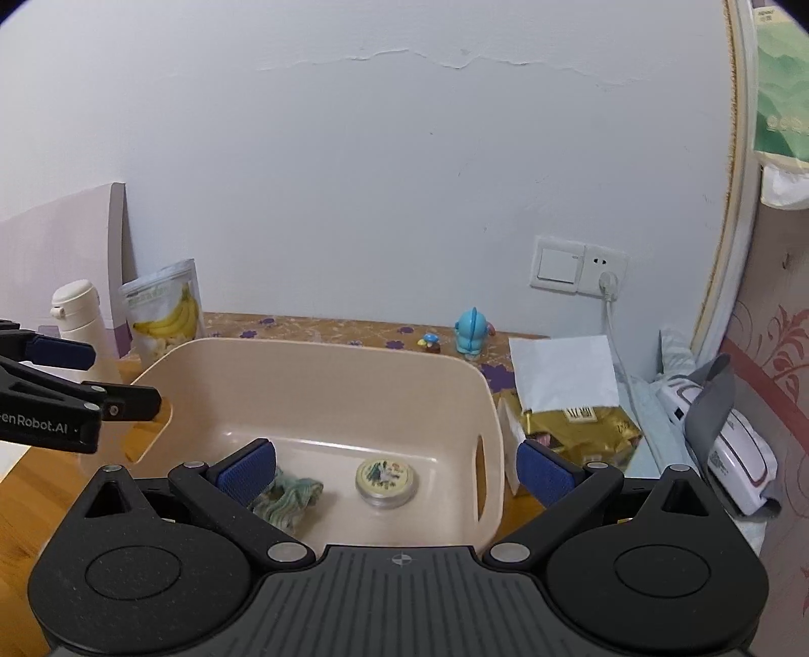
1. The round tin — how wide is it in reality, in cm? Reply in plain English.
The breadth of the round tin is about 5.5 centimetres.
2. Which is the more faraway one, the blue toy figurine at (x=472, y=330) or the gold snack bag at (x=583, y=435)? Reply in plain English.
Depth comparison of the blue toy figurine at (x=472, y=330) and the gold snack bag at (x=583, y=435): the farther is the blue toy figurine.
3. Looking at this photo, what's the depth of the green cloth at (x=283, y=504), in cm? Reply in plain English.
The depth of the green cloth at (x=283, y=504) is 29.7 centimetres.
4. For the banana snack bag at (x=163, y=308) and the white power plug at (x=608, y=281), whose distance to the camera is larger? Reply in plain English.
Of the banana snack bag at (x=163, y=308) and the white power plug at (x=608, y=281), the one with the larger depth is the white power plug.
